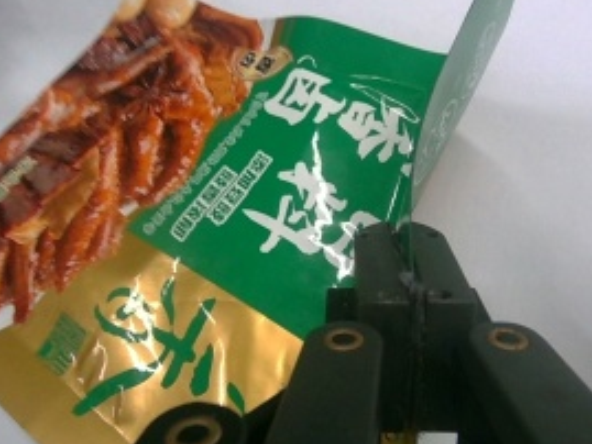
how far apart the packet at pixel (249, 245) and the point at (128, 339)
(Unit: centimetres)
~4.4 centimetres

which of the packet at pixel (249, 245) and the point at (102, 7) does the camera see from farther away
The point at (102, 7)

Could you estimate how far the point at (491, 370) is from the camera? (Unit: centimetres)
~6.1 centimetres

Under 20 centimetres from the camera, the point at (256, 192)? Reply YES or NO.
YES

